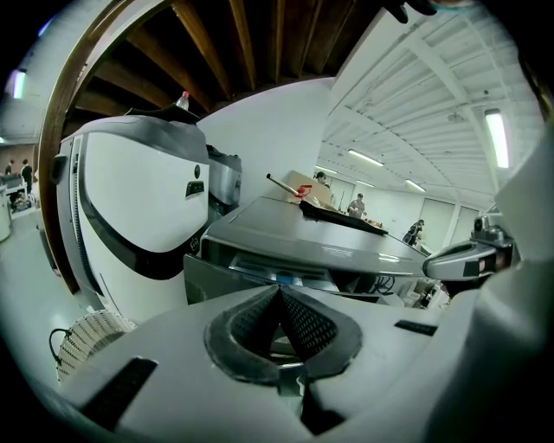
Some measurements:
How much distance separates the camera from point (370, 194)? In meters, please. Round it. 4.60m
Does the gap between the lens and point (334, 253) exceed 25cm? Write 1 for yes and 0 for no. 0
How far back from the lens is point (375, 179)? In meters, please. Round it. 4.07m
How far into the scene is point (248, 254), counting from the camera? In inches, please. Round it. 6in
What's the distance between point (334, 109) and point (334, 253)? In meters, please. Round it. 2.69m
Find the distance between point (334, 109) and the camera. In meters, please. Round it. 1.75m
